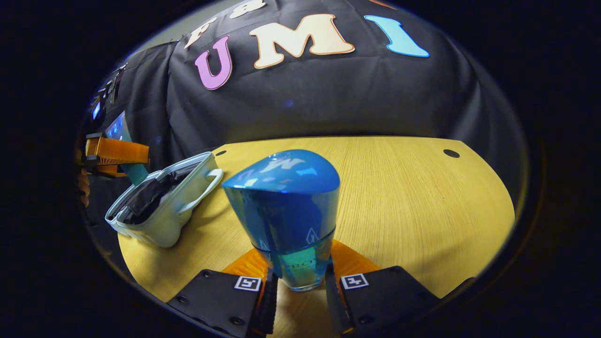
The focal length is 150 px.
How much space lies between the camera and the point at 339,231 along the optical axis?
0.18m

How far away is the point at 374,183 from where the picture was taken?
25.1cm

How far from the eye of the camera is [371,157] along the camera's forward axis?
336 millimetres

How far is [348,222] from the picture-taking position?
0.19m

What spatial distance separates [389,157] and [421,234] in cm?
23.9

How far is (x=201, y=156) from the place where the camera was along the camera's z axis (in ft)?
1.24

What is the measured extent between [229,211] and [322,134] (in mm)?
429

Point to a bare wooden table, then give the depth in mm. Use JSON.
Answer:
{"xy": [413, 197], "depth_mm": 196}

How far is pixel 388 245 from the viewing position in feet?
0.47

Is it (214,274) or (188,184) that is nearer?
(214,274)

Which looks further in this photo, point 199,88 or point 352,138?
point 199,88

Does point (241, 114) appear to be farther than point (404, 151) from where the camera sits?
Yes

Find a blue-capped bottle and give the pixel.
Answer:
[286, 211]

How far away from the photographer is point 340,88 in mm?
406

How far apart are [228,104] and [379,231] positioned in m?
0.72

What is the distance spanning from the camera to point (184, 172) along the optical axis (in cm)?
38.2

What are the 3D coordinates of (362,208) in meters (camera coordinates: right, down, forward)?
(0.094, 0.060, 0.209)

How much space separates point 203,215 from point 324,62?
1.968 ft

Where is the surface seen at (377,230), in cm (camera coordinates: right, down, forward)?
(10.2, 8.6, 16.8)
